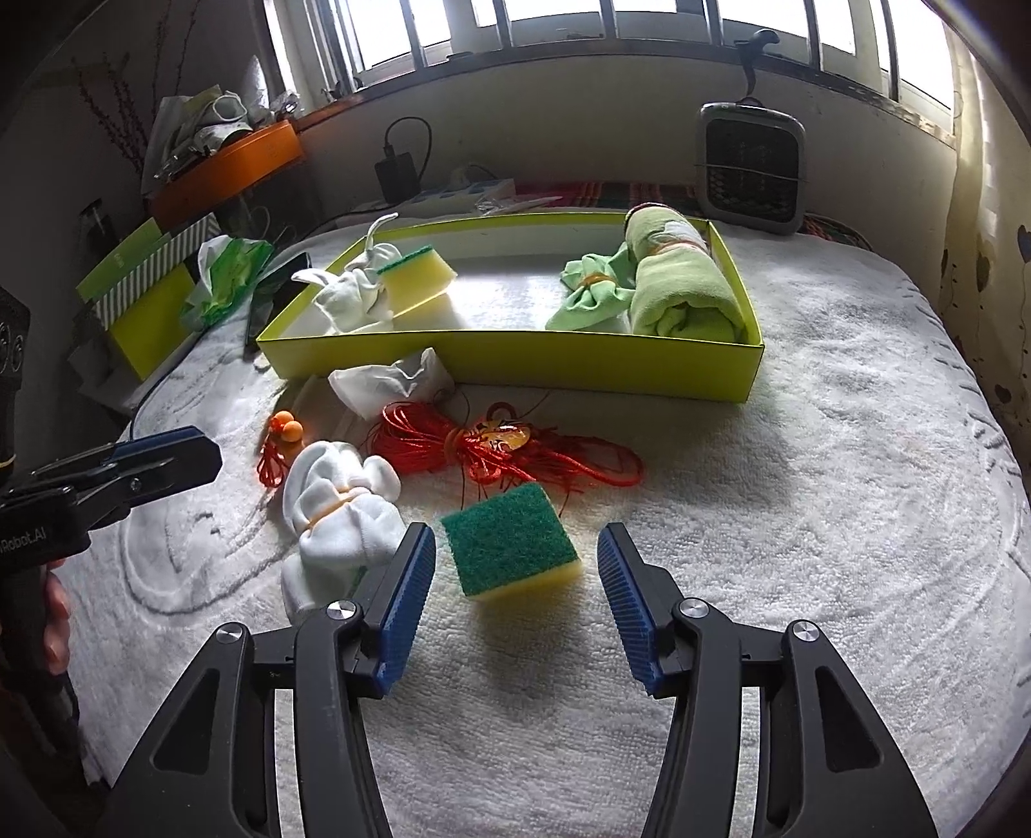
Determine whether the green-and-yellow sponge near (510, 542) is narrower than 70 millimeters.
Yes
Which sits closer to the camera, the black phone or the green-and-yellow sponge near (510, 542), in this frame? Answer in a sentence.
Looking at the black phone and the green-and-yellow sponge near (510, 542), what sits nearer the lens is the green-and-yellow sponge.
